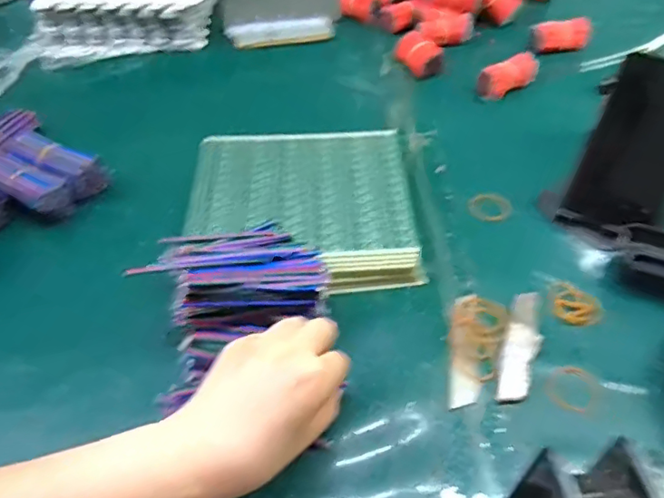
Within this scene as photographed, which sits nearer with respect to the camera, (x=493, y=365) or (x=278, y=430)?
(x=278, y=430)

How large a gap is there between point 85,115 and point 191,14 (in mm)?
200

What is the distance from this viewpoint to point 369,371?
411 millimetres

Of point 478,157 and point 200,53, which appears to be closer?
point 478,157

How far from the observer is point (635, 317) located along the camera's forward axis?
438 mm

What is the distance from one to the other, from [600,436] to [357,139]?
1.076ft

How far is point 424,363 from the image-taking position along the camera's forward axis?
0.41 meters

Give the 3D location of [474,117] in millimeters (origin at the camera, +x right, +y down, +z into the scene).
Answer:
(163, -151, 612)

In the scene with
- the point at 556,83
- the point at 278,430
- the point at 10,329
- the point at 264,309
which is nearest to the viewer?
the point at 278,430

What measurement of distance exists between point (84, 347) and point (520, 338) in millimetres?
332

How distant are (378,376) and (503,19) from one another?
0.56 meters

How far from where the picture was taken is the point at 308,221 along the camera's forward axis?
0.47 m

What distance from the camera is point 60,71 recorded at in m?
0.70

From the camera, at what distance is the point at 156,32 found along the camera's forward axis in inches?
28.12

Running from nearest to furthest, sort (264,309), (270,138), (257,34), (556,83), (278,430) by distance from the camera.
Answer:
(278,430) < (264,309) < (270,138) < (556,83) < (257,34)

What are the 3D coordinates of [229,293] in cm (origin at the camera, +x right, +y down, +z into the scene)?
(-7.2, 3.0, 37.8)

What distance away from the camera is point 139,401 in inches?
15.35

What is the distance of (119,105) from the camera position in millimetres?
692

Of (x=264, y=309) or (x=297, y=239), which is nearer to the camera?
(x=264, y=309)

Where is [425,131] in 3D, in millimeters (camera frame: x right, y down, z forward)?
(104, -132, 595)

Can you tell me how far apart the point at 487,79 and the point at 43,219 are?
1.629ft

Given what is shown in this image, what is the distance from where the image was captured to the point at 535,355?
1.350ft

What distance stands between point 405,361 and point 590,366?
0.436 feet
